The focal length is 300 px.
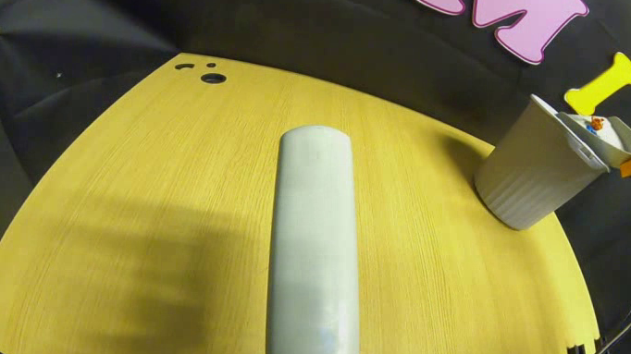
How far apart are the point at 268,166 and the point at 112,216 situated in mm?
223

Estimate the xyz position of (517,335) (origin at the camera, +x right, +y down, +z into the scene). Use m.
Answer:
(0.316, 0.256, 0.311)

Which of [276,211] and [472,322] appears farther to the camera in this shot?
[472,322]

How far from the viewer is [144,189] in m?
0.324

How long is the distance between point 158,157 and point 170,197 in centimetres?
8.4

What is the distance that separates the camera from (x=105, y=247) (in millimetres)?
253

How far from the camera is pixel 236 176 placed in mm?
385

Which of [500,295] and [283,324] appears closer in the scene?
[283,324]

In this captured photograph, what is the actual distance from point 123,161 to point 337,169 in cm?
34.4

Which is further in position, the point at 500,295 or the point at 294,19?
the point at 294,19

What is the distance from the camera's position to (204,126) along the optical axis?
1.465ft

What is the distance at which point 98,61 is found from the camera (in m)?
0.501

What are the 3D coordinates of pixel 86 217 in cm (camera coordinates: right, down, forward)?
(-26.8, 4.1, 26.8)

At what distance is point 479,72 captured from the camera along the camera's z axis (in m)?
0.571

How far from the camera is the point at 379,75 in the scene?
650mm

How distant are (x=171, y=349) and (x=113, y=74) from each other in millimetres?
683

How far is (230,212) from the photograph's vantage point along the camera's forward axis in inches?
13.31

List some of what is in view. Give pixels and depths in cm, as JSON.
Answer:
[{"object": "broom", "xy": [314, 255], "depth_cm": 11.3}, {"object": "table", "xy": [105, 255], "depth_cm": 24.6}]
